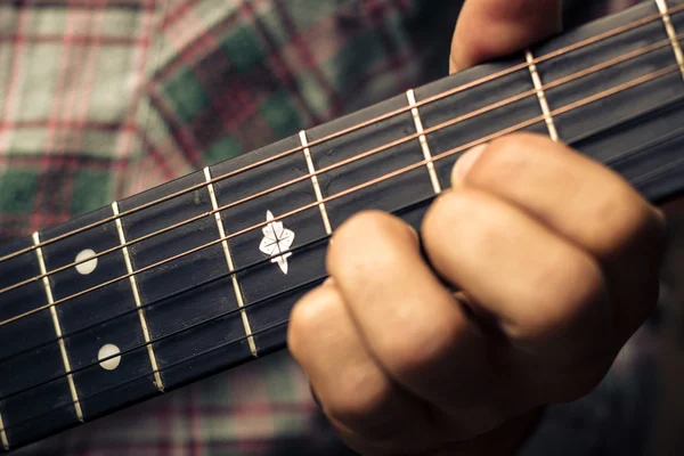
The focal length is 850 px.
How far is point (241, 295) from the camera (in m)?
0.221
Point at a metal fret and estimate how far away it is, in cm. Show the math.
Position in the image: (231, 265)
Edges: (204, 169), (254, 356)
Span in pixels = √((254 − 204)² + (356 − 169)²) = 194 px
Physical span ≈ 5.0 cm
Depth = focal length × physical span / span in pixels = 850 × 5.0 / 194 = 21.9 cm
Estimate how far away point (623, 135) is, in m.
0.207
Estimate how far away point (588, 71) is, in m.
0.210
